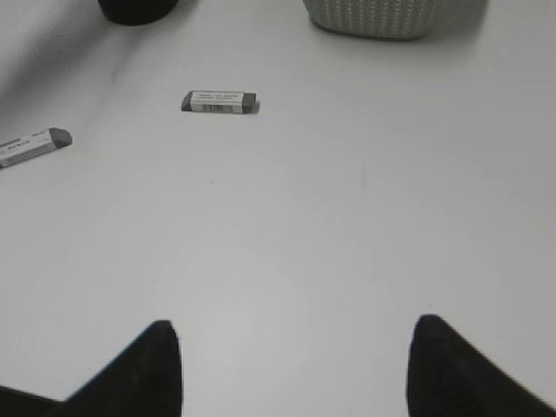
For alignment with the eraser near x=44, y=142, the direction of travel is left.
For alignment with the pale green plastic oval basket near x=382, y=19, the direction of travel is right.
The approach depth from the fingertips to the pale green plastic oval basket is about 40.6 cm.
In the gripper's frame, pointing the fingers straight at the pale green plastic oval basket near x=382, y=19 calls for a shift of 8.1 cm right and 5.6 cm up.
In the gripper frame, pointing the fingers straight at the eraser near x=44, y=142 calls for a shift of 19.6 cm left and 3.3 cm down.
